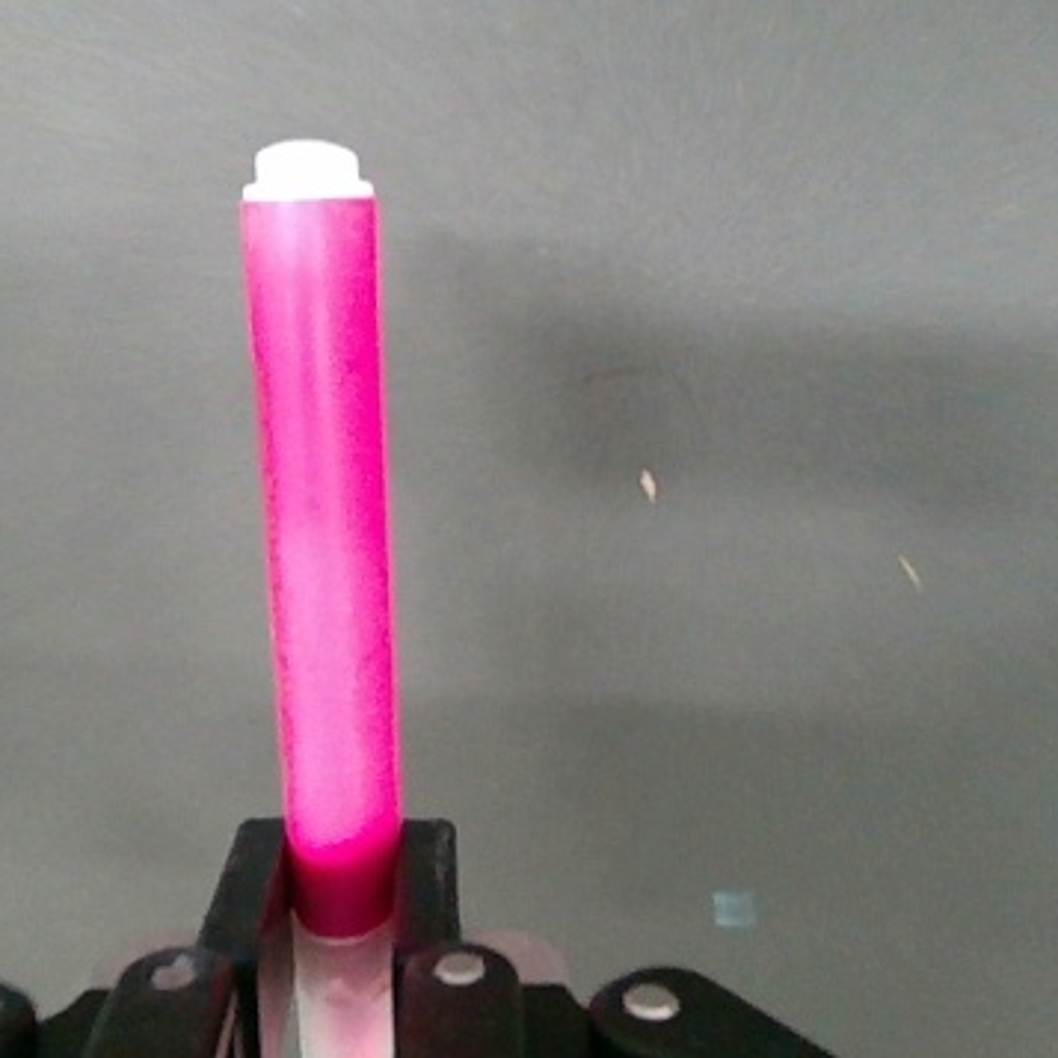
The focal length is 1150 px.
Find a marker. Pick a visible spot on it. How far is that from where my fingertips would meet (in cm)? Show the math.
Where the fingertips would meet: pixel (349, 939), depth ≈ 16.4 cm
Marker: pixel (309, 217), depth ≈ 12.4 cm
Forward = object depth - fingertip depth = 12.4 - 16.4 = -4.0 cm
Right of the fingertips ≈ -0.2 cm
Down from the fingertips ≈ -9.3 cm
Distance = √(forward² + right² + down²) = √((-4.0)² + (-0.2)² + (-9.3)²) = 10.1 cm
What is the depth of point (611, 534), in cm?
22.3
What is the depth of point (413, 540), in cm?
22.6
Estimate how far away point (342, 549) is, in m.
0.134
